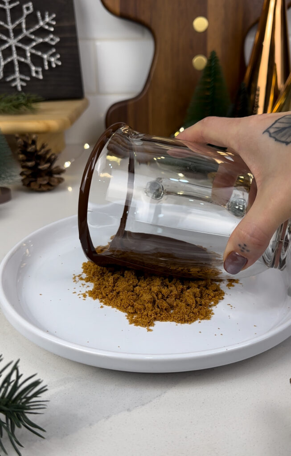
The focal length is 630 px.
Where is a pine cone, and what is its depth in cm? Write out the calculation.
Location: (38, 165)
Endpoints: (17, 135), (51, 189)
Size in the image = √((51 - 17)² + (189 - 135)²) = 64 px
Actual size ≈ 5.8 cm
Distance from the camera = focal length · actual size / size in the image = 630 · 5.8 / 64 = 57.1 cm
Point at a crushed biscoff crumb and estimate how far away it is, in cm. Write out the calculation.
Location: (151, 295)
Endpoints: (75, 282), (217, 303)
Size in the image = √((217 - 75)² + (303 - 282)²) = 144 px
Actual size ≈ 9.4 cm
Distance from the camera = focal length · actual size / size in the image = 630 · 9.4 / 144 = 41.1 cm
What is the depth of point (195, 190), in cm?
41.5
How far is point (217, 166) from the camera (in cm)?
41.9
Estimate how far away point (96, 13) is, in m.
0.640
